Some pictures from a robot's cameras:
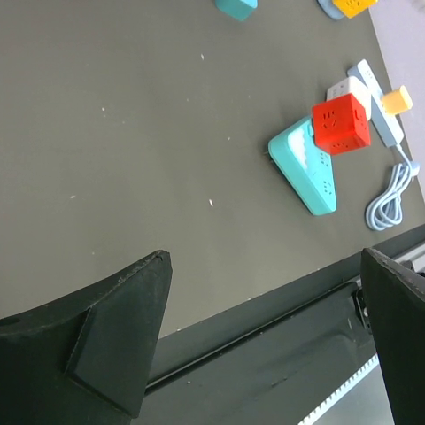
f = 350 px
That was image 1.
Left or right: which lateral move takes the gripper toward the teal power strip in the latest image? right
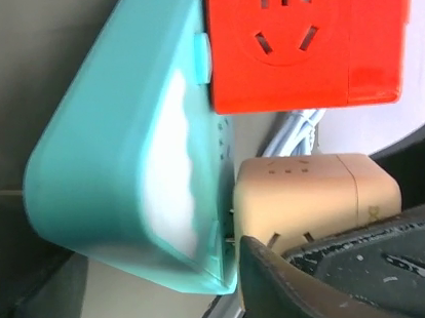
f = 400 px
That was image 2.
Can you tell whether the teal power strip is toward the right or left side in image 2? left
